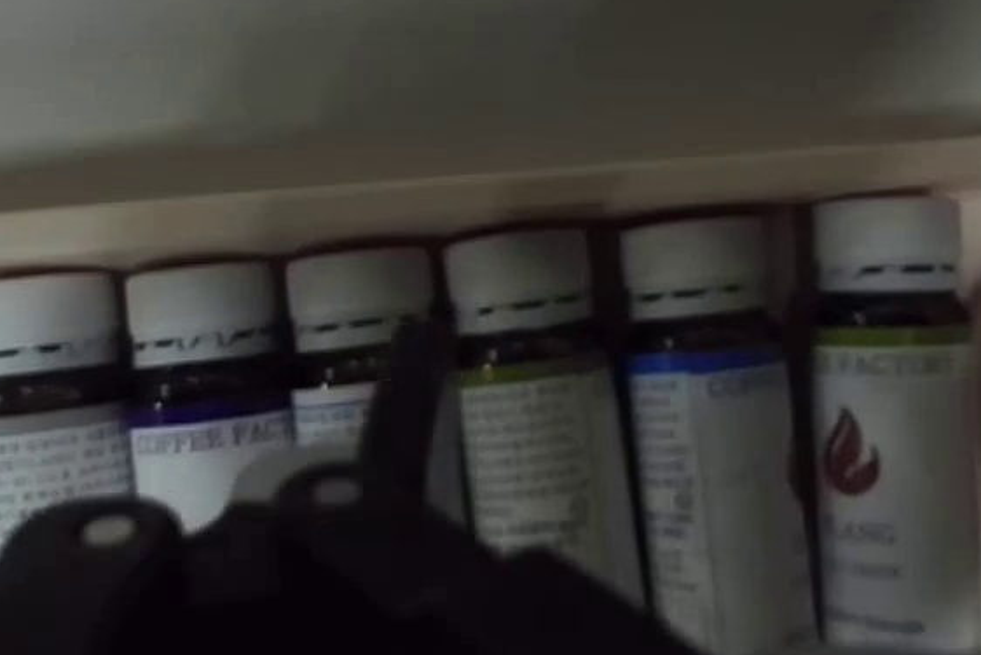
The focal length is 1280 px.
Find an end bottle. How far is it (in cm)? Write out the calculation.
Pixel: (894, 456)
Endpoints: (812, 424), (980, 422)
Apparent size = √((980 − 812)² + (424 − 422)²) = 168 px
True size ≈ 2.5 cm
Depth = focal length × true size ÷ apparent size = 1280 × 2.5 ÷ 168 = 19.0 cm
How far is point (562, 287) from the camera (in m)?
0.188
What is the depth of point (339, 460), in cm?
11.8
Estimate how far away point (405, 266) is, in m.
0.191
